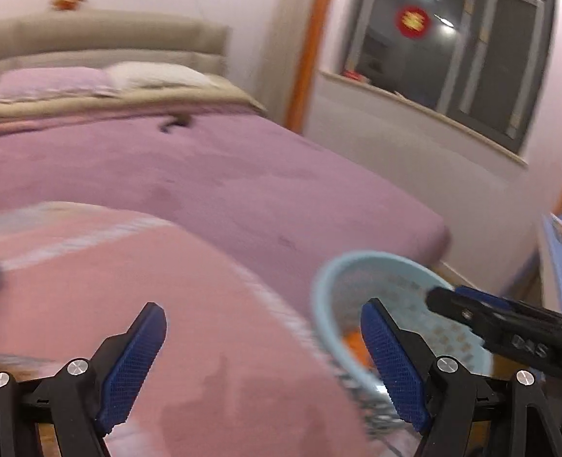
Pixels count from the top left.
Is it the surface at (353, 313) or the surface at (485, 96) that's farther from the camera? the surface at (485, 96)
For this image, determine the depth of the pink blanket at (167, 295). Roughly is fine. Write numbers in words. twenty-four centimetres
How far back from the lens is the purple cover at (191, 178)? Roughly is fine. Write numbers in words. eighty-seven centimetres
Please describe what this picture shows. The picture shows a bedroom with a large bed with pillows and an upholstered headboard, a pink surface in the foreground, a light blue basin to the right, a window on the far wall, and black gripper parts with blue pads along the lower edge.
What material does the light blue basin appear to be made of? The light blue basin appears to be made of plastic.
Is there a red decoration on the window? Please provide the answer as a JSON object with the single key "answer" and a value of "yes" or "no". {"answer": "yes"}
